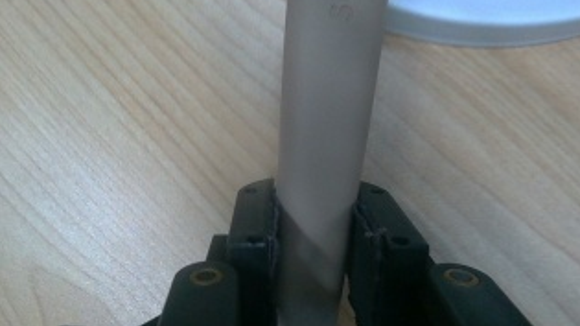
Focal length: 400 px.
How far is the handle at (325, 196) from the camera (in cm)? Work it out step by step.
True size ~ 1.6 cm
Endpoints: (276, 191), (355, 200)
Size in the image = sqrt((355 - 276)**2 + (200 - 191)**2) = 80 px
Distance = focal length * true size / size in the image = 400 * 1.6 / 80 = 8.0 cm
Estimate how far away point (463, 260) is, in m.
0.121
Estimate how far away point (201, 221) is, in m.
0.125
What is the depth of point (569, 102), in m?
0.127
